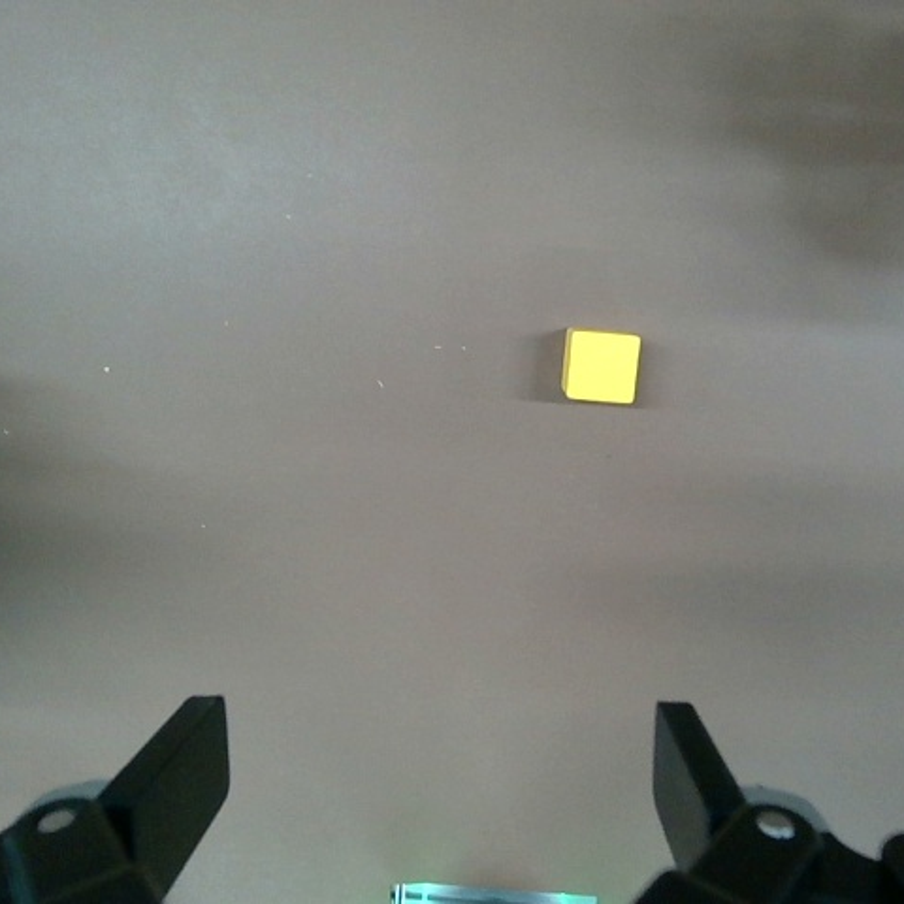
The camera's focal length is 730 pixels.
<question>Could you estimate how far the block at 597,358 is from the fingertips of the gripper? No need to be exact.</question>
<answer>399 mm</answer>
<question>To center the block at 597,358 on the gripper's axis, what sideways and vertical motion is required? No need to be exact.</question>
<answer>88 mm to the right, 86 mm up</answer>
